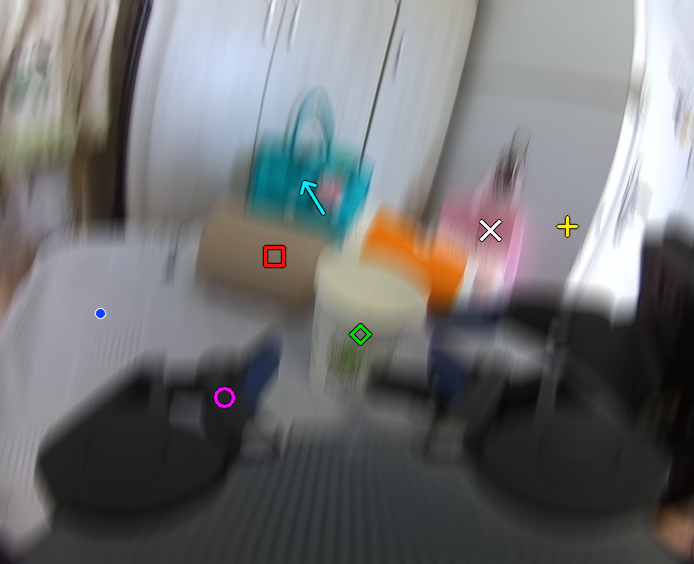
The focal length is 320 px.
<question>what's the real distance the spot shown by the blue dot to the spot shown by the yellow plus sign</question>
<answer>96 centimeters</answer>
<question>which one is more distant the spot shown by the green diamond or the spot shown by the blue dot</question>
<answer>the spot shown by the blue dot</answer>
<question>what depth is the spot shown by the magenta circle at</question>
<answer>7 centimeters</answer>
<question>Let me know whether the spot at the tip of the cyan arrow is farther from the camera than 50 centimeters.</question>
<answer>yes</answer>
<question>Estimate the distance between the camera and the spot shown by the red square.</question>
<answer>24 centimeters</answer>
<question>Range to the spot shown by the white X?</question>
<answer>90 centimeters</answer>
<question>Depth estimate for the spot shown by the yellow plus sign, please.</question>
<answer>73 centimeters</answer>
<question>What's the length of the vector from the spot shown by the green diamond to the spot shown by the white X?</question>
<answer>85 centimeters</answer>
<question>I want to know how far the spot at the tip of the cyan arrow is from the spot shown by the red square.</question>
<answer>52 centimeters</answer>
